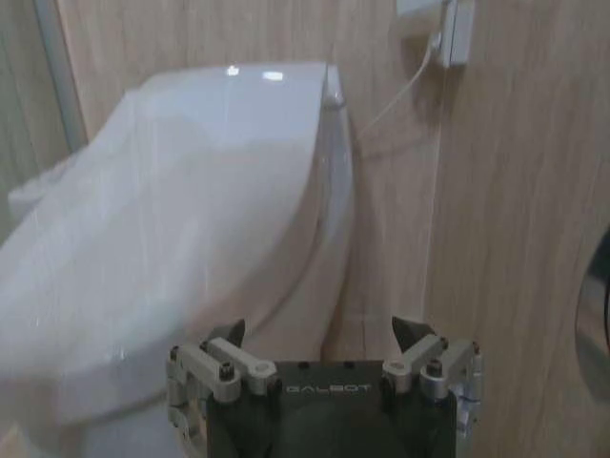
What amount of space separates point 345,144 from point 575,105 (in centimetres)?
41.5

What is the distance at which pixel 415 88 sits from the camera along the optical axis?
29.16 inches

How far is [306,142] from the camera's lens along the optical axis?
1.355 ft

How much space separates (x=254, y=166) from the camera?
1.260 ft

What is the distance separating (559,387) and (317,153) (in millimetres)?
346

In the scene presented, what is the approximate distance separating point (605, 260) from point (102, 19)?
1073 millimetres

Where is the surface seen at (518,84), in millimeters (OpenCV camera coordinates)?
(294, -153, 420)

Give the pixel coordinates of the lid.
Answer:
[182, 219]

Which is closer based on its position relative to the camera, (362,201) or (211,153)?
(211,153)

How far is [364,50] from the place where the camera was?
0.765 metres

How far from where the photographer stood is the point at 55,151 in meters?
0.875

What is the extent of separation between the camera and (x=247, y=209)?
33.6 centimetres

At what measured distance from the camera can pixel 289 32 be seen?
2.540 feet

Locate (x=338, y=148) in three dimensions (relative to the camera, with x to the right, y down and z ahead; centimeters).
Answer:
(6.7, -13.4, 65.6)

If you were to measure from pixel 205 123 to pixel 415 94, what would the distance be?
1.719ft

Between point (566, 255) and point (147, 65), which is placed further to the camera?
point (147, 65)

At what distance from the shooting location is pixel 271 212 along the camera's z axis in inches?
13.25

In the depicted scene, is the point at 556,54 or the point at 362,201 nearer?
the point at 556,54
